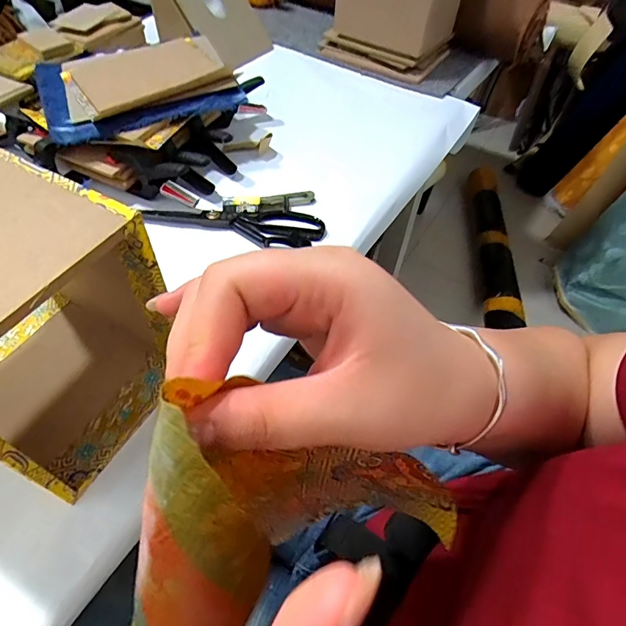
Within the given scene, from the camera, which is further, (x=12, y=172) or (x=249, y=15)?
(x=249, y=15)

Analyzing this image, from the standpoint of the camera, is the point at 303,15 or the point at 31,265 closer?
the point at 31,265

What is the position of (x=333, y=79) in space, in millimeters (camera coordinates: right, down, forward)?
(40, -449, 818)

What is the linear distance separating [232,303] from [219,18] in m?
0.815

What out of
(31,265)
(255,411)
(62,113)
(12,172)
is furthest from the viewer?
(62,113)

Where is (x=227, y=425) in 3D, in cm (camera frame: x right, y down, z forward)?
(-2.6, 3.5, 13.1)

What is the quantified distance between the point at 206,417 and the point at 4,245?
0.636 feet

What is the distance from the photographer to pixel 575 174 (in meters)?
1.550

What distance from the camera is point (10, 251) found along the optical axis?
0.783 feet

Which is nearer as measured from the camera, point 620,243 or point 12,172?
point 12,172

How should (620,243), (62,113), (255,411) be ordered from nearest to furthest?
(255,411)
(62,113)
(620,243)

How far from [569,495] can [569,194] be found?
162.3 centimetres

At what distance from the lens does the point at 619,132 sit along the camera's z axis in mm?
1397

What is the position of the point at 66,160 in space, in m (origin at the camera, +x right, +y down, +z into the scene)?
(-0.300, -0.185, 0.517)

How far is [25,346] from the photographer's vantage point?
1.317ft

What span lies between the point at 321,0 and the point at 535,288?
1.333 m

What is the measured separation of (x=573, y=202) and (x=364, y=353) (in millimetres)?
1720

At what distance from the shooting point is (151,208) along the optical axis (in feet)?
1.731

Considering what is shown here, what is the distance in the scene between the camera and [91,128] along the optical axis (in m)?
0.500

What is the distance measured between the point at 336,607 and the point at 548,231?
1783 millimetres

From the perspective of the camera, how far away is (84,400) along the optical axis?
14.40 inches

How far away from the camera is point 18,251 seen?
0.239 m

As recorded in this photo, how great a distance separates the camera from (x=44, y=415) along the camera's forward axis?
358 mm
